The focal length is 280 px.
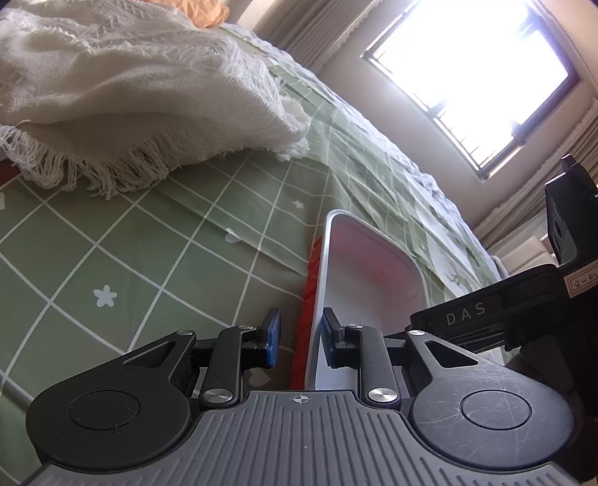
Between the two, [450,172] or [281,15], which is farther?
[450,172]

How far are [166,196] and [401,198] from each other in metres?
0.575

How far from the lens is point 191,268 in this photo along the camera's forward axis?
0.572 feet

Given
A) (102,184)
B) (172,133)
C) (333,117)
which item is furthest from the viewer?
(333,117)

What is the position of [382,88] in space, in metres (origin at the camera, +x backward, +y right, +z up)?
(-1.783, 0.616, 1.182)

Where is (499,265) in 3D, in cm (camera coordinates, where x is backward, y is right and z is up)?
(-128.1, 112.4, -10.6)

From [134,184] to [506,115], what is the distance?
257.5cm

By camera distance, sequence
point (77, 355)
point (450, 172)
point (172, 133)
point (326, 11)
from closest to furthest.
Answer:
point (77, 355)
point (172, 133)
point (326, 11)
point (450, 172)

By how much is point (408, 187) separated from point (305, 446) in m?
0.836

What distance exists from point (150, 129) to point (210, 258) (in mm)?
105

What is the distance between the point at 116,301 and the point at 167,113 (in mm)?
131

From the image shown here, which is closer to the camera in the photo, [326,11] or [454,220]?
[454,220]

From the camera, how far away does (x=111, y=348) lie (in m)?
0.110

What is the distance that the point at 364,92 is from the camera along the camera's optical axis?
6.019 feet

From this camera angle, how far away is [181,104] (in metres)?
0.168

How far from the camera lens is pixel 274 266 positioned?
22.4 centimetres

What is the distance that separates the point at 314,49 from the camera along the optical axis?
5.349ft

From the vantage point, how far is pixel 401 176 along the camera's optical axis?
2.626ft

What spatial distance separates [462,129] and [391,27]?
3.243 ft

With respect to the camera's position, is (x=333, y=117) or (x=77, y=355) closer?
(x=77, y=355)

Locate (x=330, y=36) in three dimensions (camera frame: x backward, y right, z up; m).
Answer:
(-1.552, 0.221, 1.473)

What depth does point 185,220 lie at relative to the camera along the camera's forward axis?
0.195 meters

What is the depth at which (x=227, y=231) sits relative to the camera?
8.50 inches
